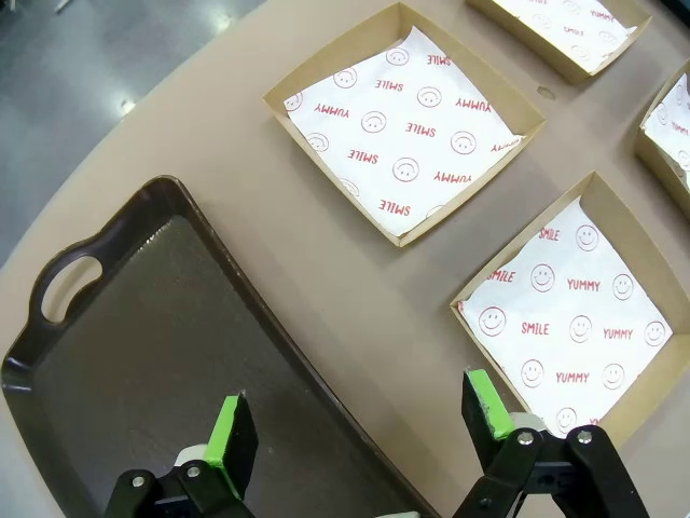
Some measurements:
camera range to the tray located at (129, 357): 10 inches.
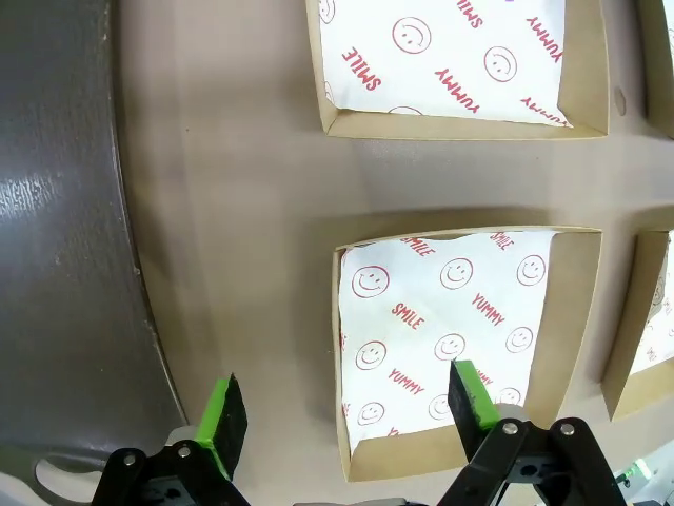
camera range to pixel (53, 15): 5 inches.
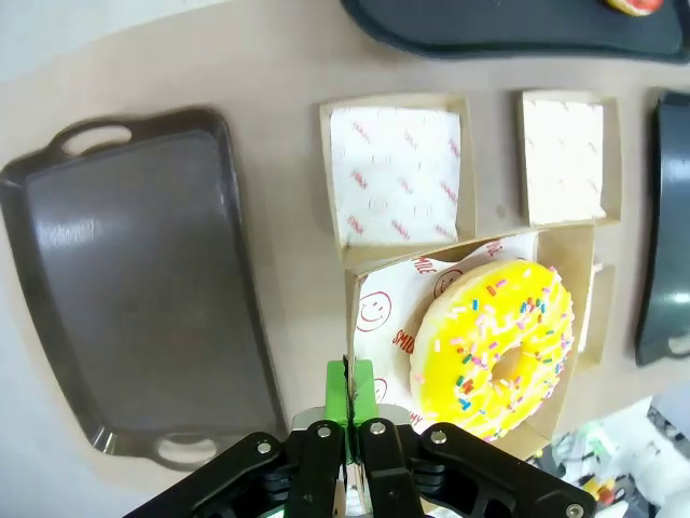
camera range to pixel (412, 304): 6 inches.
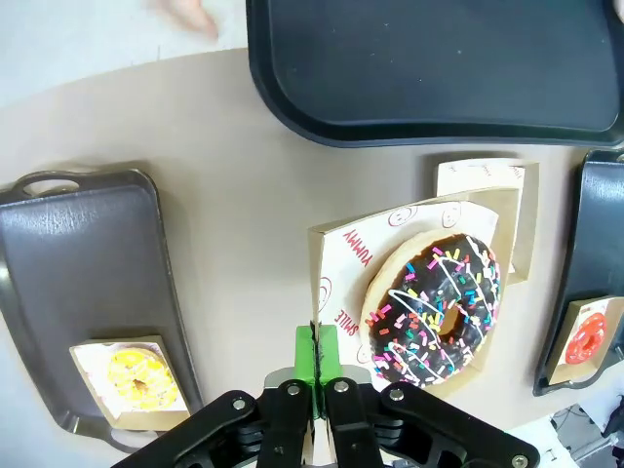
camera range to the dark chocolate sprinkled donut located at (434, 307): 6 inches.
